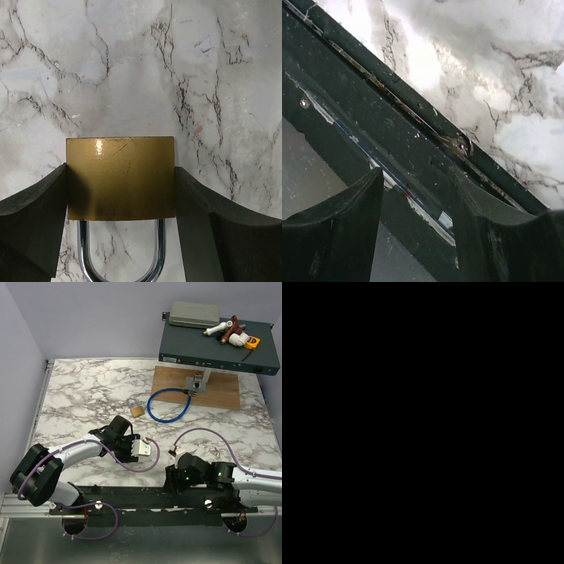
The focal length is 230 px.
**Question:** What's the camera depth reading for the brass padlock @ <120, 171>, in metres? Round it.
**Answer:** approximately 0.13 m

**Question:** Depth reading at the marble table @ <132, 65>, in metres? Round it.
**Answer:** approximately 0.15 m

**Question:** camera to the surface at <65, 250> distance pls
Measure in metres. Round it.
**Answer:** approximately 0.19 m

